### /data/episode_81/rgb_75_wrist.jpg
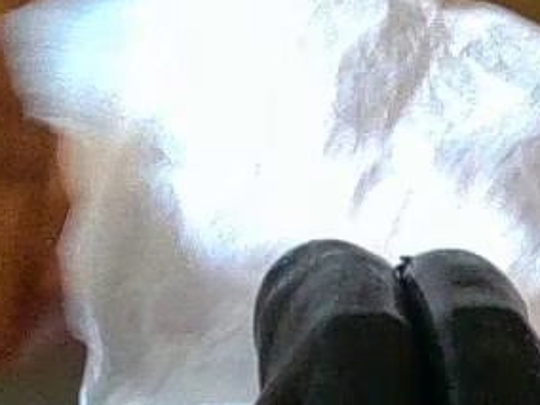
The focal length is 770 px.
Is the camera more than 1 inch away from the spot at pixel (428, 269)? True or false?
true

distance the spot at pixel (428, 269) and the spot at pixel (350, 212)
2.1 inches

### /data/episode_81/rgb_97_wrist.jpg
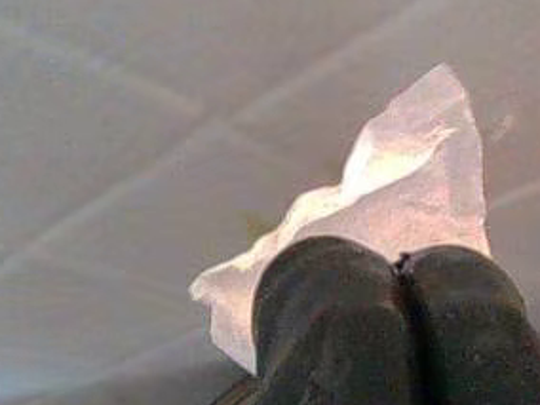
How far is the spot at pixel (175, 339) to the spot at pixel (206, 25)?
9.9 inches

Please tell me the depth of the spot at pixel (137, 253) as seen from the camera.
11.8 inches

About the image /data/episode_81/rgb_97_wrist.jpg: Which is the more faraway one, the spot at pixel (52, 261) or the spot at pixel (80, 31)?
the spot at pixel (52, 261)

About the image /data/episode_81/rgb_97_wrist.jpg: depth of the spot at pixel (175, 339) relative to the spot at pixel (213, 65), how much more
8.3 inches

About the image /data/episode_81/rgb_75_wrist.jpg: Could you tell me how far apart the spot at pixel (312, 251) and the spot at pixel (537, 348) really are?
1.3 inches

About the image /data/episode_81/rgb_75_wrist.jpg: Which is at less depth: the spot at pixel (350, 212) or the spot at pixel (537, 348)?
the spot at pixel (537, 348)

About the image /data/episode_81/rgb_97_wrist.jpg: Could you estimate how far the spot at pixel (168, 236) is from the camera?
11.3 inches

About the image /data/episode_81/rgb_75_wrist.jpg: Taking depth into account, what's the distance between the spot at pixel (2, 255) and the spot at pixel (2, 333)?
2.6 inches

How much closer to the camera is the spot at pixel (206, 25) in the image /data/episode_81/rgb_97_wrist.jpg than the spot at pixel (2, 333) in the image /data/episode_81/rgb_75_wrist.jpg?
19.8 inches

